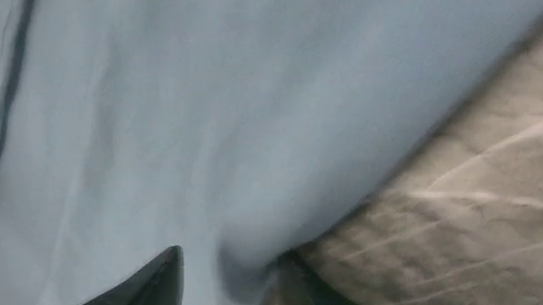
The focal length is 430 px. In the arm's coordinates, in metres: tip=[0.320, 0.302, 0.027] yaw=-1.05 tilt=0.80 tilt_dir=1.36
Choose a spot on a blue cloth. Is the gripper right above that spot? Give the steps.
Blue cloth: at (119, 102)
Spot straight below the gripper: (246, 248)
Error right in the picture ≈ -0.067 m
Error up in the picture ≈ 0.046 m
Picture right, in the arm's axes = (cos(yaw), sin(yaw)) = (cos(-1.05), sin(-1.05)) = (0.498, -0.867)
Picture up, in the arm's axes = (-sin(yaw), cos(yaw)) = (0.867, 0.498)
Move = error right × picture right + error up × picture up = -0.067 × (0.498, -0.867) + 0.046 × (0.867, 0.498) = (0.007, 0.081) m
Goal = tip + move = (0.320, 0.302) + (0.007, 0.081) = (0.327, 0.383) m
Length of the move = √(0.007² + 0.081²) = 0.081 m
Lined up (within 0.02 m)? 0.081 ≥ 0.02, so no
